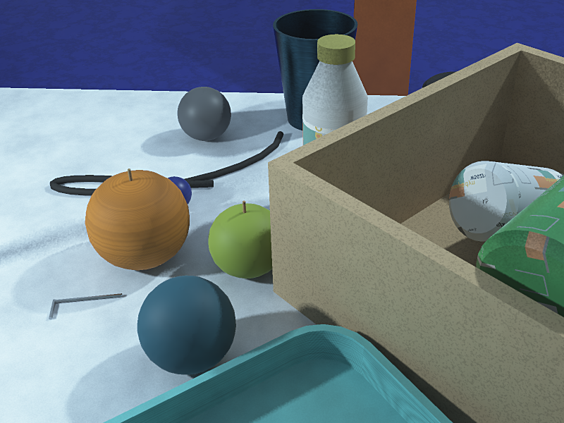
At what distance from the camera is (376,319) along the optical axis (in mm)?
449

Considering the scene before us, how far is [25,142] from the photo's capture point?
744mm

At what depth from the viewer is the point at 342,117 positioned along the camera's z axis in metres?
0.55

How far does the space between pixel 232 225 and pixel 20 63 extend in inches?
94.43

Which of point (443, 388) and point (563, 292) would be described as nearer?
point (563, 292)

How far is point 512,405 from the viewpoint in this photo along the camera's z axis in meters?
0.38

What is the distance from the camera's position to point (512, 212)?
492 mm

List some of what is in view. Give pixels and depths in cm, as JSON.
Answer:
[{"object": "ball", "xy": [186, 325], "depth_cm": 43.5}, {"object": "hex key", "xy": [80, 299], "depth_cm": 53.7}, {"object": "jar", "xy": [495, 195], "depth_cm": 49.9}]

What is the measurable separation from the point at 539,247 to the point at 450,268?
4.9 centimetres

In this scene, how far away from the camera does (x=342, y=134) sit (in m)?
0.50

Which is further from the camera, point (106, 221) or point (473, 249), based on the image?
point (473, 249)

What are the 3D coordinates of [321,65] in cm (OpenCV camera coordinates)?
(3.1, -11.6, 54.7)

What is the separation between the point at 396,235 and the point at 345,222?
4.0cm

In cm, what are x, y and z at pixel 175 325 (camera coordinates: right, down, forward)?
(-6.7, 7.2, 43.5)

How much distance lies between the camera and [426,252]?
0.39 meters

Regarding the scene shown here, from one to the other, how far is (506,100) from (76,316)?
0.42 metres

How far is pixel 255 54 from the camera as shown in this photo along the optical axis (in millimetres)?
2650

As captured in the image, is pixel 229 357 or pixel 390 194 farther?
pixel 390 194
